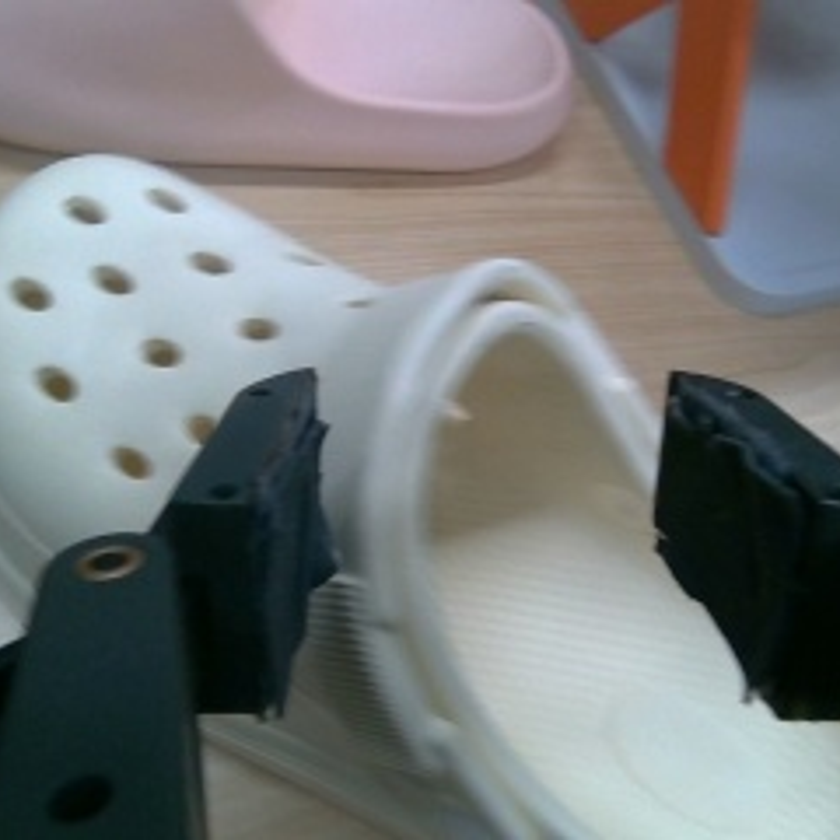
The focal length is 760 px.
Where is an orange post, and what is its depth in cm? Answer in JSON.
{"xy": [708, 152], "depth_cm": 26.8}
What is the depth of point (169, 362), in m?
0.18
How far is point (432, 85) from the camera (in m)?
0.28
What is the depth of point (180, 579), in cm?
7.4
